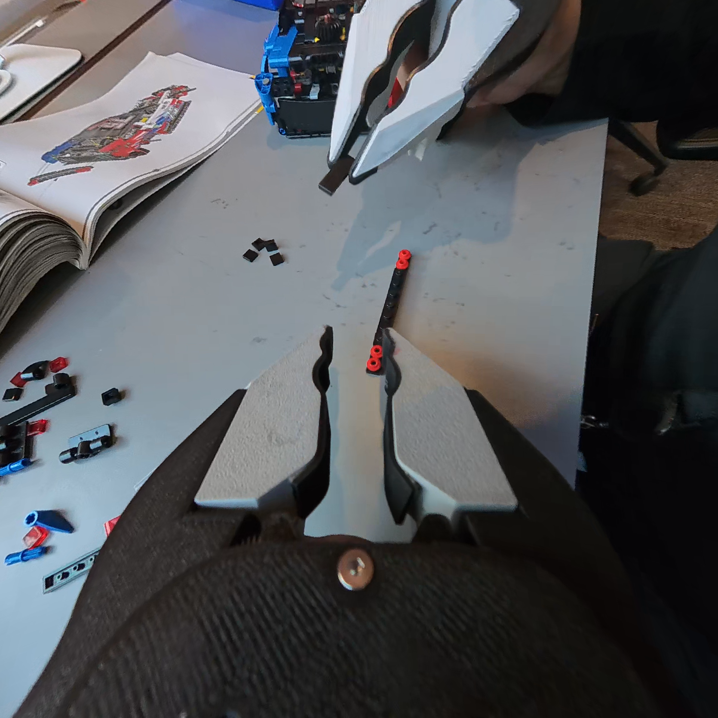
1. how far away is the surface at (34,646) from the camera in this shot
Approximately 0.137 meters.
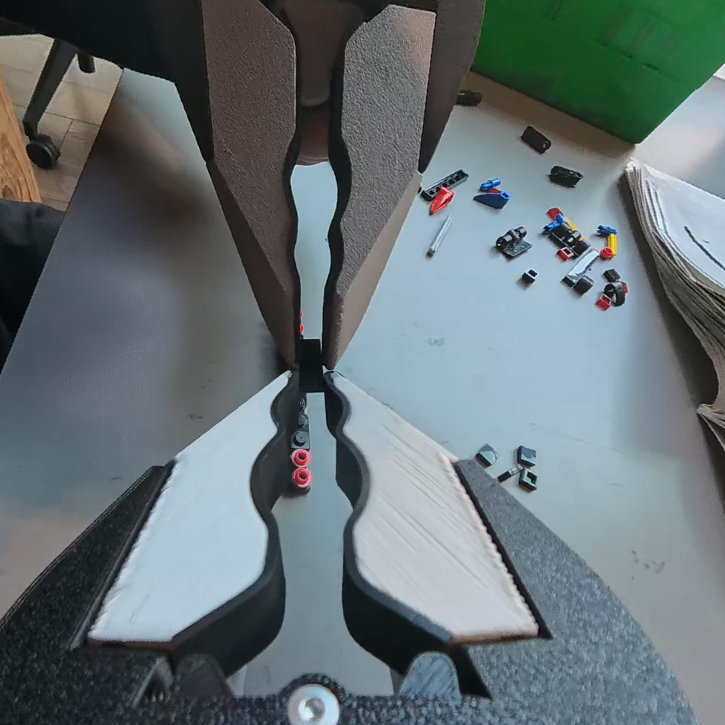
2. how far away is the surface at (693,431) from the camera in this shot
Approximately 0.270 meters.
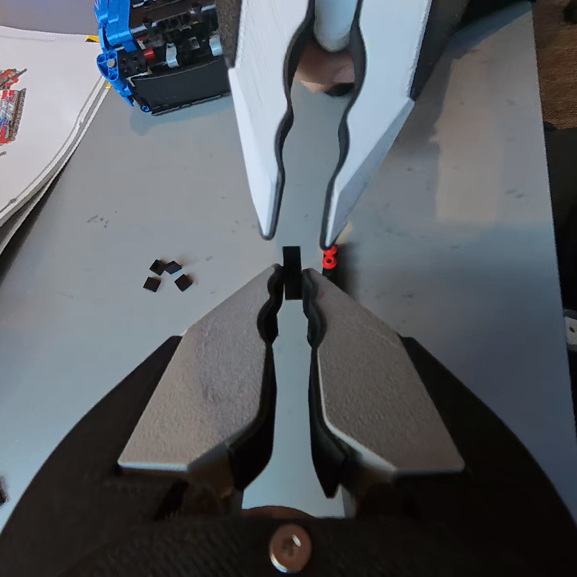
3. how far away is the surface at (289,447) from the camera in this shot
Approximately 0.170 meters.
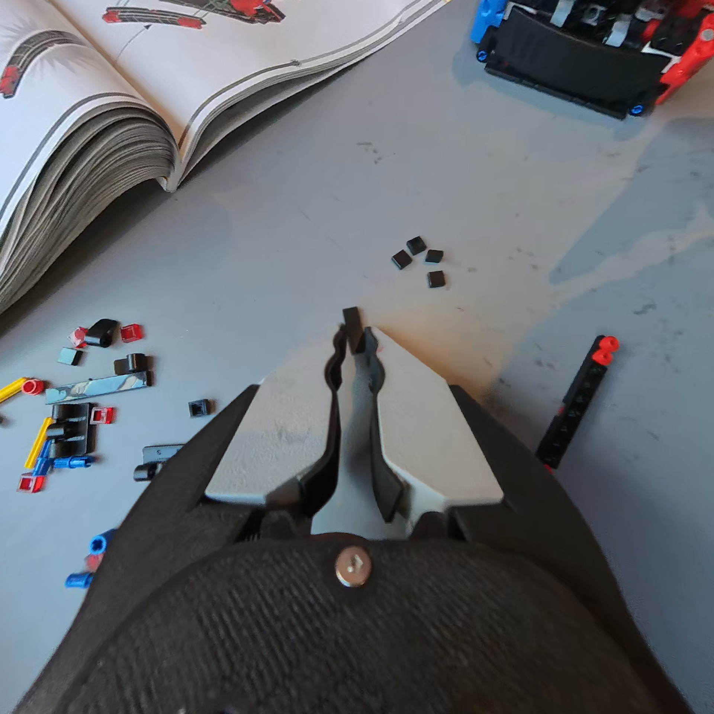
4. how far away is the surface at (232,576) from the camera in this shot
Approximately 0.048 meters.
